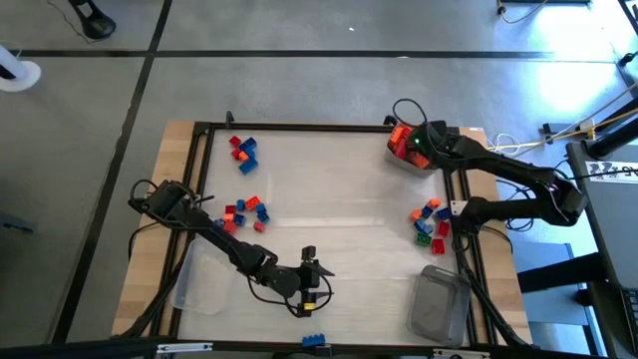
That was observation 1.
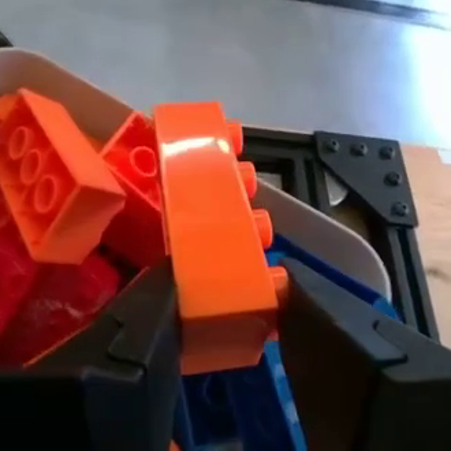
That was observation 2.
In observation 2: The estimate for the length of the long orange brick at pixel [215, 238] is 74 mm.
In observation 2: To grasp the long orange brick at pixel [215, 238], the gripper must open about 25 mm.
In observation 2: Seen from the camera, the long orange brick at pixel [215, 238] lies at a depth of 103 mm.
